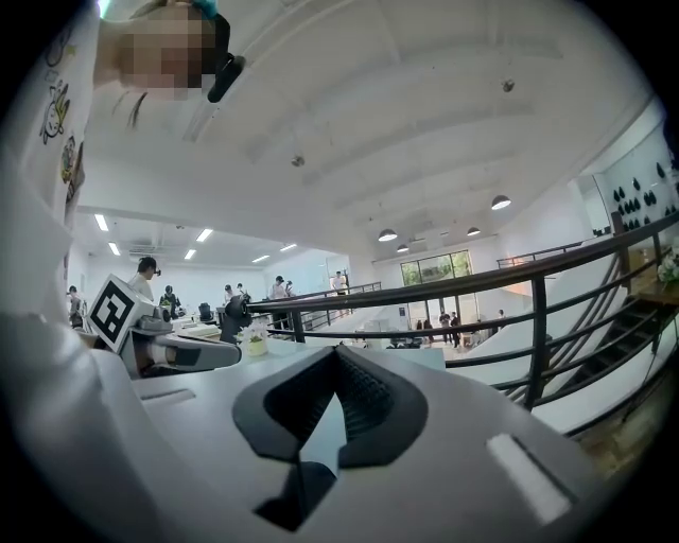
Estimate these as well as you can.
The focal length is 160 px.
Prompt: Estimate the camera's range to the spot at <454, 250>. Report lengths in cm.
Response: 585.7 cm

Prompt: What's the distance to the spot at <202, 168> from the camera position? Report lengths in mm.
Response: 1967 mm

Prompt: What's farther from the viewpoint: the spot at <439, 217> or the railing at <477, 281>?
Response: the spot at <439, 217>

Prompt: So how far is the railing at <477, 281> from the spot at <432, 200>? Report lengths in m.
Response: 5.187 m

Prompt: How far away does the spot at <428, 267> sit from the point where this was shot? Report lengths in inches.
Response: 245.5 in

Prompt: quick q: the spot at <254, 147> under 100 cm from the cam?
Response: no

